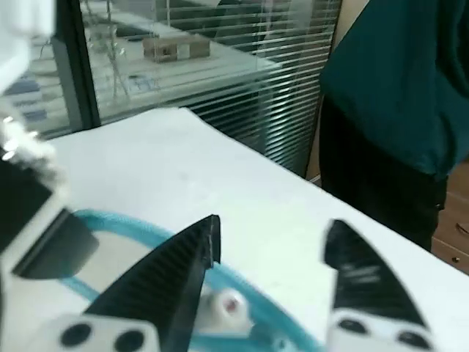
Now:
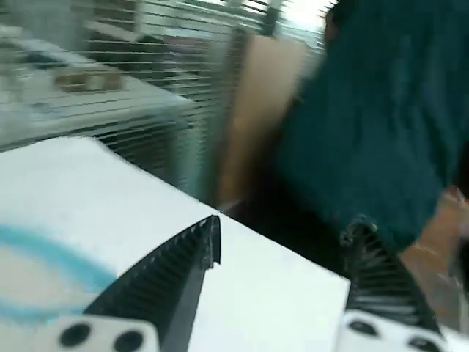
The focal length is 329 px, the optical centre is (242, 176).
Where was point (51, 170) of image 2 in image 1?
[152, 143]
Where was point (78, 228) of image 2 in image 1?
[180, 202]
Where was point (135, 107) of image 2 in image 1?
[223, 75]
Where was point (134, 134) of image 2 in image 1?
[221, 103]
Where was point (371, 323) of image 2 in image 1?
on the gripper
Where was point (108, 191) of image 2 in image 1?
[204, 165]
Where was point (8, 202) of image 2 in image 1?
[117, 175]
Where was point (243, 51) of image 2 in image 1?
[336, 4]
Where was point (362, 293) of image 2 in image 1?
on the gripper
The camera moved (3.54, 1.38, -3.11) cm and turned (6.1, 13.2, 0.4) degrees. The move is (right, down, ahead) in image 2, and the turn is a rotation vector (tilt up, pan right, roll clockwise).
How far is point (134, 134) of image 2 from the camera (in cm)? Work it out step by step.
Same point in image 1: (221, 103)
Lens distortion: small
With the camera's turn undone = (221, 103) rotated by (-6.1, -13.2, -0.4) degrees = (143, 137)
Disparity in x = 143 - 134 = 9 px, too small to triangulate
Estimated depth ≈ 96.7 cm
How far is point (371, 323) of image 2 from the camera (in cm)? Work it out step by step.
Same point in image 1: it moves with the camera, so can't triangulate
Estimated depth ≈ 7.7 cm
